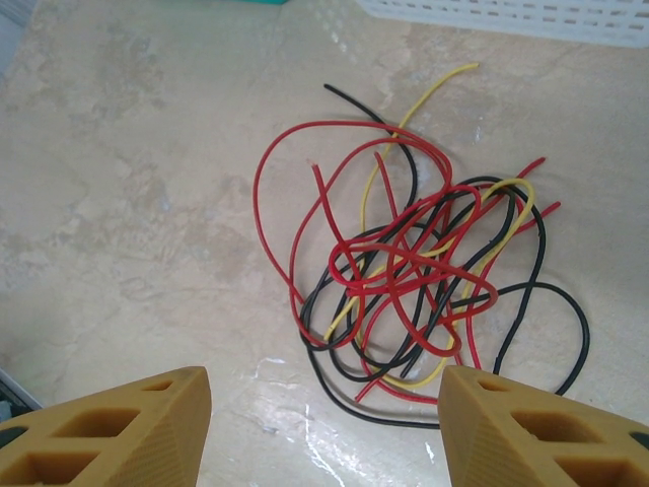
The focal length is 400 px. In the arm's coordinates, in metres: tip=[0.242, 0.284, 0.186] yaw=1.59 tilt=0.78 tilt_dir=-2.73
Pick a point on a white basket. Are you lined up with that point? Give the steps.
White basket: pixel (614, 22)
Spot straight below the gripper: (425, 356)
Offset right in the image ≈ 0.125 m
Offset up in the image ≈ 0.194 m
Image right, in the arm's axes = (cos(yaw), sin(yaw)) = (cos(1.59), sin(1.59)) = (-0.019, 1.000)
Image up, in the arm's axes = (-sin(yaw), cos(yaw)) = (-1.000, -0.019)
Move = offset right × image right + offset up × image up = 0.125 × (-0.019, 1.000) + 0.194 × (-1.000, -0.019) = (-0.196, 0.121) m
Goal = tip + move = (0.242, 0.284) + (-0.196, 0.121) = (0.046, 0.405) m
Distance to move = √((-0.196)² + 0.121²) = 0.230 m
Lined up (within 0.02 m)? 0.230 ≥ 0.02, so no
